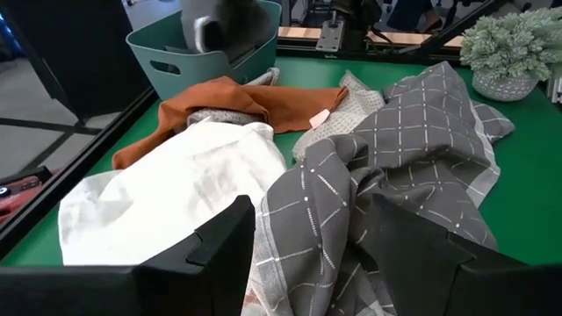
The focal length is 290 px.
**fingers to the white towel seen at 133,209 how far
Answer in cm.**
The white towel seen at 133,209 is 20.5 cm away.

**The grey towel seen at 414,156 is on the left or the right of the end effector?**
My answer: right.

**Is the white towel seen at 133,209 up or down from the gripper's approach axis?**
Move the gripper down.

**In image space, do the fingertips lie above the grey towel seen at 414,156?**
No.

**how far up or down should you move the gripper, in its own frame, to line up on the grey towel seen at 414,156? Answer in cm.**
Move the gripper 5.6 cm down.

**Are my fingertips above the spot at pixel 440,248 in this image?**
Yes.

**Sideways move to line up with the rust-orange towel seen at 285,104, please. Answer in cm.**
Something like 0.8 cm to the left.

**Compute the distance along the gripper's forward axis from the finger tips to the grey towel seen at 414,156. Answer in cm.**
I'd say 22.5 cm.

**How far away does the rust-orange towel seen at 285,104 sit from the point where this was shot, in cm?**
44.7 cm from the camera.

